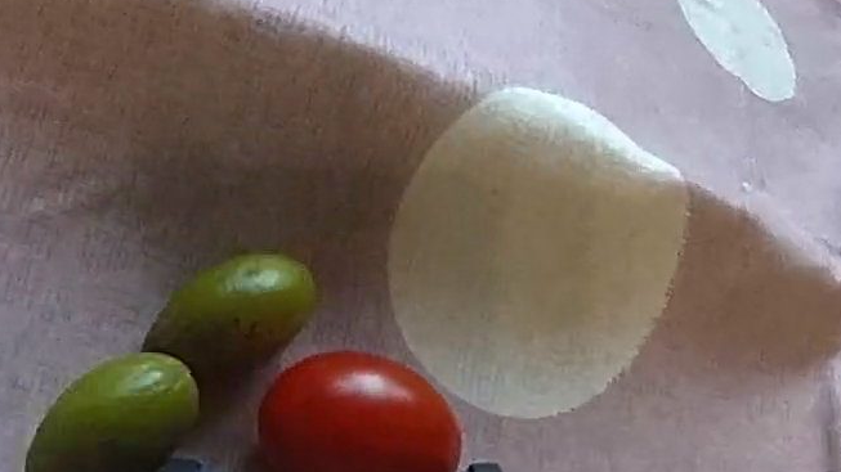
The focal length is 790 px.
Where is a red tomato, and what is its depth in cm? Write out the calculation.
Position in the image: (358, 434)
Opposite edges: (258, 411), (460, 456)
Apparent size = sqrt((460 - 258)**2 + (456 - 411)**2) = 207 px
Physical size ~ 3.3 cm
Depth = focal length * physical size / apparent size = 790 * 3.3 / 207 = 12.6 cm
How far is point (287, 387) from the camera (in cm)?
12.2
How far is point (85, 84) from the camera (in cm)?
12.6
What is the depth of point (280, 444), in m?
0.120
